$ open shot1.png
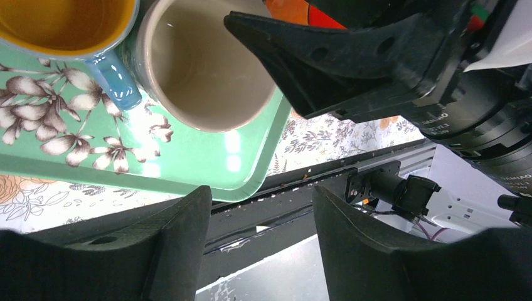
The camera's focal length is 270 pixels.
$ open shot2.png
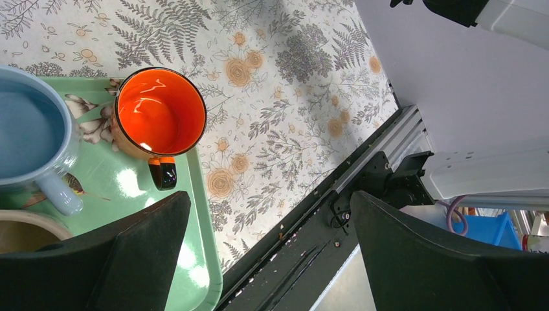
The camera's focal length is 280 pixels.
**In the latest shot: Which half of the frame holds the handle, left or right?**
Left.

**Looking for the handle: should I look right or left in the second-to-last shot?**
Left.

